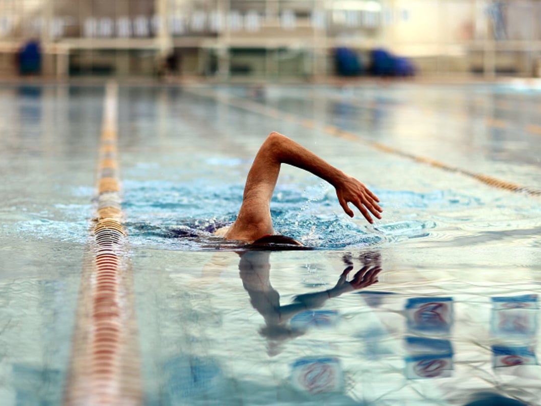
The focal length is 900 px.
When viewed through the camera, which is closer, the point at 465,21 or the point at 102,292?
the point at 102,292

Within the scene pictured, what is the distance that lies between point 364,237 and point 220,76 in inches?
1022

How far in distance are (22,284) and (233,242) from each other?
0.97 m

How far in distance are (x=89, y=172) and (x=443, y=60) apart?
82.6 feet

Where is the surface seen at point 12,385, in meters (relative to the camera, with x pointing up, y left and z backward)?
(-0.39, 0.55, -1.91)

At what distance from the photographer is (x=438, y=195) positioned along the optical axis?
5.28m

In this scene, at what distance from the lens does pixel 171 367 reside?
80.1 inches

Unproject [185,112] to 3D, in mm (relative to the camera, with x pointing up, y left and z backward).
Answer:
(1350, 1277, -13480)

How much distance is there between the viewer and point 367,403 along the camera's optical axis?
1.84m

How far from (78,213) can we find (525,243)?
2188 millimetres

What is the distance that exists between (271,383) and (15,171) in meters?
4.86

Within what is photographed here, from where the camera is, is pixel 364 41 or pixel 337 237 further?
pixel 364 41

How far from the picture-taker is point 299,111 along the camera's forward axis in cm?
1396

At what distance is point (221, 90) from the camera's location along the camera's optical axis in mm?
22730

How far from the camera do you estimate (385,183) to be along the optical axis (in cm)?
588

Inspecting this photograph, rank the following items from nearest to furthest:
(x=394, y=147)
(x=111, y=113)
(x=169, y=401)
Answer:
1. (x=169, y=401)
2. (x=394, y=147)
3. (x=111, y=113)

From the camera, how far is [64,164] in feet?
22.7

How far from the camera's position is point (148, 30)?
2879 centimetres

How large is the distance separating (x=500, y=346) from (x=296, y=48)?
2785 centimetres

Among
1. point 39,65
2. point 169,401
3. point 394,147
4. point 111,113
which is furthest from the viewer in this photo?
point 39,65

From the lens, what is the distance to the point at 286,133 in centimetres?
994

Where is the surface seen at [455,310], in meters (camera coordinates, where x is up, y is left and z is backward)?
(-0.30, -0.52, -2.52)

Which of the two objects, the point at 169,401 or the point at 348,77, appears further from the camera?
the point at 348,77
